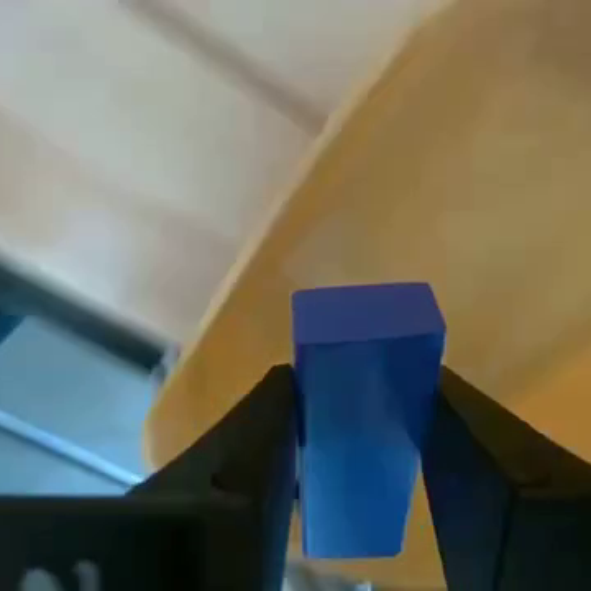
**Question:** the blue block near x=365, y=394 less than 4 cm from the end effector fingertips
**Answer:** yes

